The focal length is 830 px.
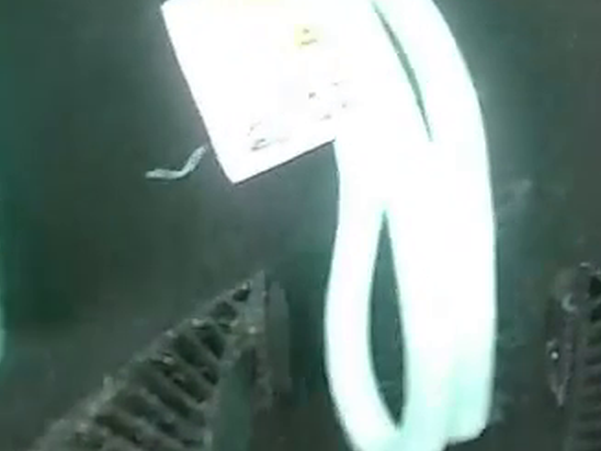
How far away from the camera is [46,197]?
0.425 feet

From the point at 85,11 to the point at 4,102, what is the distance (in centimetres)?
1.8

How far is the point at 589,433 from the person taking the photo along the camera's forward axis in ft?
0.311

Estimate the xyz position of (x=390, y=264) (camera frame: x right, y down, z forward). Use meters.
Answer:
(0.013, 0.006, 0.124)

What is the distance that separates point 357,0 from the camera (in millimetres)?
110

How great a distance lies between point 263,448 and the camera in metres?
0.129

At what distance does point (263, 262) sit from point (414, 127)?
3.3 centimetres

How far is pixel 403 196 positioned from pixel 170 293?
0.041m

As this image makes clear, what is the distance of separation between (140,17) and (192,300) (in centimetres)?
4.4

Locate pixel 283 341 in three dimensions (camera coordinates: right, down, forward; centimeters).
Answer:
(-0.2, 1.7, 12.4)

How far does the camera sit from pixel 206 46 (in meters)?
0.125

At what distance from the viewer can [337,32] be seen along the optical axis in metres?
0.110

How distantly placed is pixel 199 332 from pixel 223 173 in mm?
26

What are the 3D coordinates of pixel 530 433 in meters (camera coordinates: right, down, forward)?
(0.038, 0.034, 0.137)

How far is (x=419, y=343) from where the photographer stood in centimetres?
11.7

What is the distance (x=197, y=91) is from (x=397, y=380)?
5.3cm

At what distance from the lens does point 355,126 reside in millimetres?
115

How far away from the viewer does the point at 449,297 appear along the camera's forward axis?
0.116m
